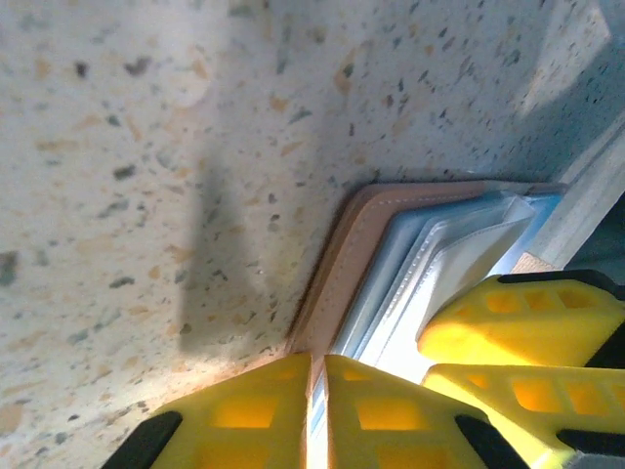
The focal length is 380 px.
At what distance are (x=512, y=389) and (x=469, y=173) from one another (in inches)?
2.40

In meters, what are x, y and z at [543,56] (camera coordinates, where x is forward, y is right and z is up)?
(0.095, 0.058, 0.045)

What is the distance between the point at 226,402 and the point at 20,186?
5.0cm

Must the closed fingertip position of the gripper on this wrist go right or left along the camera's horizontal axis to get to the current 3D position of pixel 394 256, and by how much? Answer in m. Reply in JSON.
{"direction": "right", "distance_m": 0.017}

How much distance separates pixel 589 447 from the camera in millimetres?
87

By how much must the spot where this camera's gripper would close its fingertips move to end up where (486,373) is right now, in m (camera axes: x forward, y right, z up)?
(0.016, 0.049, -0.006)

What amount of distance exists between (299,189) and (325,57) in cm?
2.0

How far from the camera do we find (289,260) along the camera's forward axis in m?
0.07

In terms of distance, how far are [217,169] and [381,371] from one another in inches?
2.13

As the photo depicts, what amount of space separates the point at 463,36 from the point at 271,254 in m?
0.05

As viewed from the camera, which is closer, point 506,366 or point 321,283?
point 321,283

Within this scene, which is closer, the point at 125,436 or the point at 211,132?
the point at 211,132

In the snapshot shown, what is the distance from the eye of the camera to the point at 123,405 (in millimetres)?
64

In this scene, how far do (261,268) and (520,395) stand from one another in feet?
0.28

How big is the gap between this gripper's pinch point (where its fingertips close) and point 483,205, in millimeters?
64

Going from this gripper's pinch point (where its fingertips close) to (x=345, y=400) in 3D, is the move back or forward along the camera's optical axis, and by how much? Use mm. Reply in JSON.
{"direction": "back", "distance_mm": 26}

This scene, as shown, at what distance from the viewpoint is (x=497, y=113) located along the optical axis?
3.78 inches

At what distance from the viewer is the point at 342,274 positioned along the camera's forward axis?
0.270ft

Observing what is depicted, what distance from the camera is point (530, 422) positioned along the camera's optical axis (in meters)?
0.10

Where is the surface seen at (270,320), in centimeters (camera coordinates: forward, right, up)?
(8.0, -0.9, -1.8)

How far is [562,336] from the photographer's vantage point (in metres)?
0.12

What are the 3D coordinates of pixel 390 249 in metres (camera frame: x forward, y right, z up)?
(0.084, 0.017, -0.003)

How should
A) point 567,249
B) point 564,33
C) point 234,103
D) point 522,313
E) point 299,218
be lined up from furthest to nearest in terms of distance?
point 567,249 > point 522,313 > point 564,33 > point 299,218 > point 234,103

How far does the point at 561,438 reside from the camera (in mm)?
90

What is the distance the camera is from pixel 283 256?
7.0 centimetres

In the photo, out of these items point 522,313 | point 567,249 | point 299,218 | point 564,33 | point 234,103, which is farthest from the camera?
point 567,249
